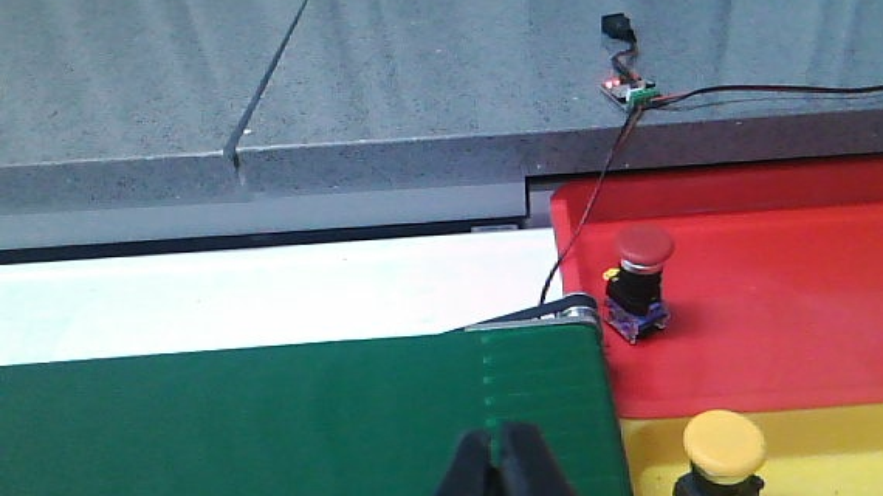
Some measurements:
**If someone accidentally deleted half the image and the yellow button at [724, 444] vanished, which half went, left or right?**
right

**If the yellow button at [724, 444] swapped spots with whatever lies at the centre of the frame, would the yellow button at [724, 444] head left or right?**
left

